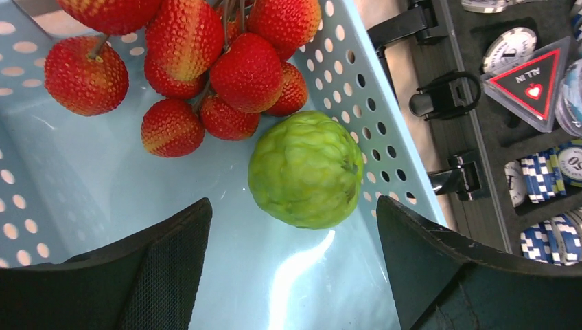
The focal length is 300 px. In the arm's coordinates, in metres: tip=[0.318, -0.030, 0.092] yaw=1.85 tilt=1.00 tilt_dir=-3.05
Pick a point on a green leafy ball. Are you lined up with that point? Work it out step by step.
Green leafy ball: pixel (306, 166)
Where the gripper would land if it went straight down: (290, 203)
Offset right in the image ≈ 0.006 m
Offset up in the image ≈ 0.019 m
Image right, in the arm's axes = (cos(yaw), sin(yaw)) = (cos(1.85), sin(1.85)) = (-0.276, 0.961)
Image up, in the arm's axes = (-sin(yaw), cos(yaw)) = (-0.961, -0.276)
Move = offset right × image right + offset up × image up = 0.006 × (-0.276, 0.961) + 0.019 × (-0.961, -0.276) = (-0.020, 0.001) m
Goal = tip + move = (0.318, -0.030) + (-0.020, 0.001) = (0.298, -0.029) m
Length of the move = √((-0.020)² + 0.001²) = 0.02002 m
Lined up (within 0.02 m)? 0.02002 ≥ 0.02, so no
